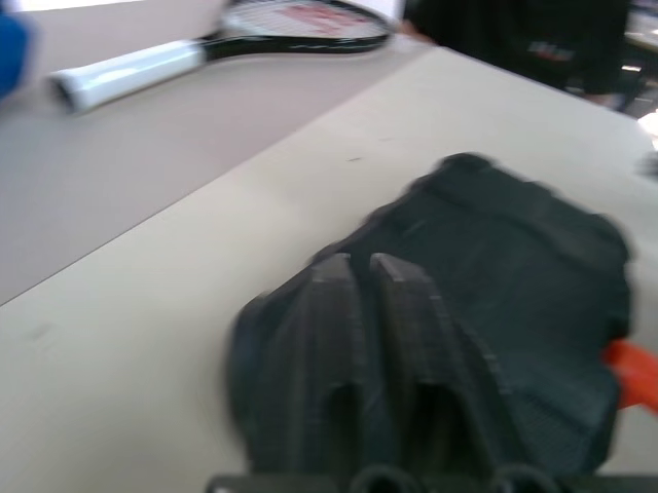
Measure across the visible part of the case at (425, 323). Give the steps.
Real size ≈ 18.0 cm
Edges: (234, 323), (630, 323)
Apparent size = 630 − 234 = 396 px
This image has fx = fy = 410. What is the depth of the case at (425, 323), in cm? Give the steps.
Depth = focal length × real size / apparent size = 410 × 18.0 / 396 = 18.6 cm
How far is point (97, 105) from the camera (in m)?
0.28
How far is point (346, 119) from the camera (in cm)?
36.3
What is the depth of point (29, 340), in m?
0.16
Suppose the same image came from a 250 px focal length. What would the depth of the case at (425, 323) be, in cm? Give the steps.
Depth = focal length × real size / apparent size = 250 × 18.0 / 396 = 11.4 cm
